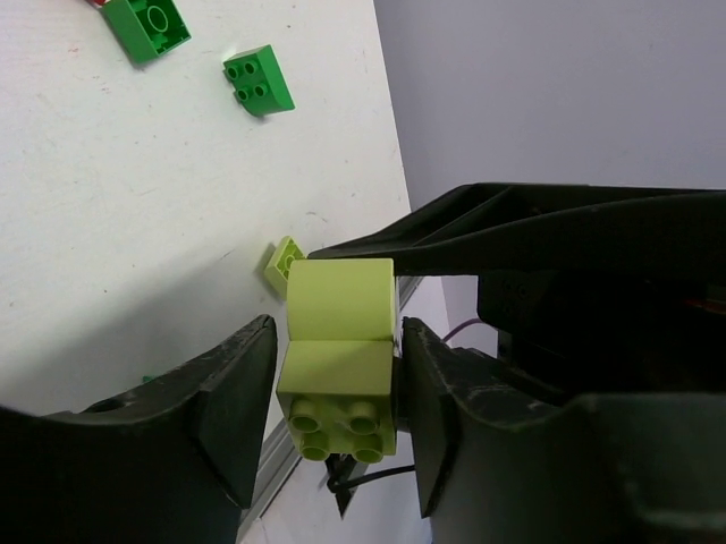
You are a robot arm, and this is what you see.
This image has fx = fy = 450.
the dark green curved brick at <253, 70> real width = 3.6 centimetres
